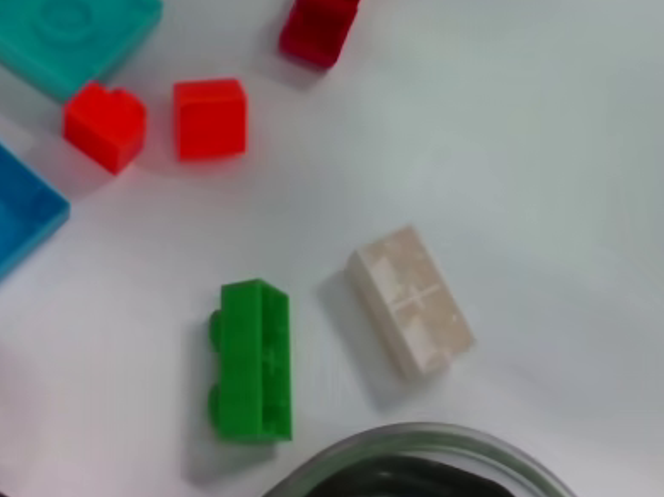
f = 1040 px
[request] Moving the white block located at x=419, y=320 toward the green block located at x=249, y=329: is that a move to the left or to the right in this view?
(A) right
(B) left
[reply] B
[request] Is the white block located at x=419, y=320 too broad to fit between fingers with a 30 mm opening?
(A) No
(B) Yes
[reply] A
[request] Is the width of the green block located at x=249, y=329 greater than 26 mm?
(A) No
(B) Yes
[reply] A
